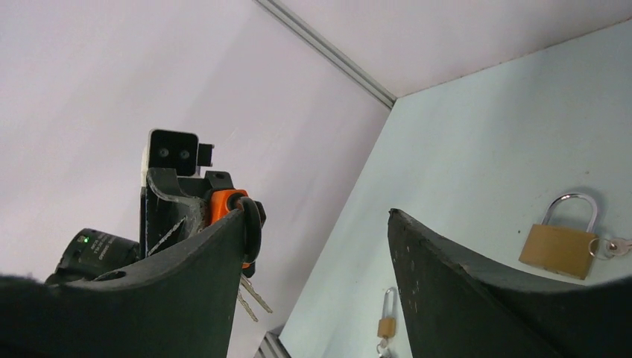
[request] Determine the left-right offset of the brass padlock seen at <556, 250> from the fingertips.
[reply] Right 265 millimetres.
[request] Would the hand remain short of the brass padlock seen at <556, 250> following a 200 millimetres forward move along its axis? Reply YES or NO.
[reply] NO.
